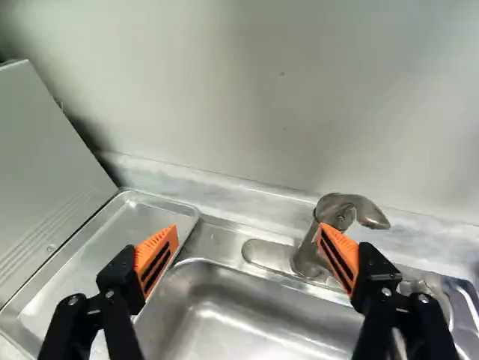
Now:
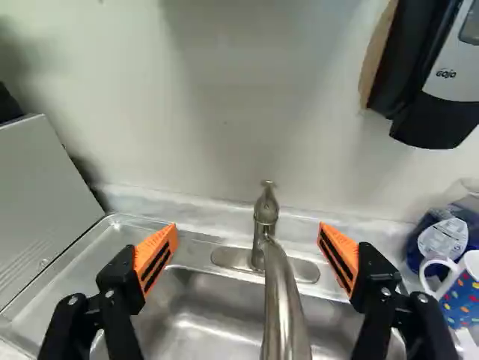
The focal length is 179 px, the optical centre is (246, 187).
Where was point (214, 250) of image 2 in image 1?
[244, 243]
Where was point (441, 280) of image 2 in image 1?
out of view
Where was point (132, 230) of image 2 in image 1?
[150, 210]
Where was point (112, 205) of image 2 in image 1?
[126, 180]
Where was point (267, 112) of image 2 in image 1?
[359, 56]
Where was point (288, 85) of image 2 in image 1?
[411, 8]
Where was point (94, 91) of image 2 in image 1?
[92, 22]
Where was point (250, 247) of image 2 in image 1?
[289, 243]
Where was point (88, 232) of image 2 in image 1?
[100, 210]
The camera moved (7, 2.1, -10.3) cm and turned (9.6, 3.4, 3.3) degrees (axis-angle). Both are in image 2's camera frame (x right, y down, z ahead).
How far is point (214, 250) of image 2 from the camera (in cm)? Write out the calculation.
In image 1: (244, 243)
Lens distortion: small
Corrected for the turn = (244, 243) rotated by (-9.6, -3.4, -3.3) degrees = (237, 279)
Disparity in y = 279 − 250 = 29 px
Pixels from centre = 279 − 187 = 92 px
Depth = (focal length × move down − pixels from centre × move ahead) ÷ disparity = (179 × 2.1 − 92 × (-10.3)) ÷ 29 = (375.9 − (-947.6)) ÷ 29 = 1323.5 ÷ 29 = 45.6 cm
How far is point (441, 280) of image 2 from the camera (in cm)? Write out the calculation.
In image 1: out of view, so can't triangulate
Depth ≈ 33.0 cm
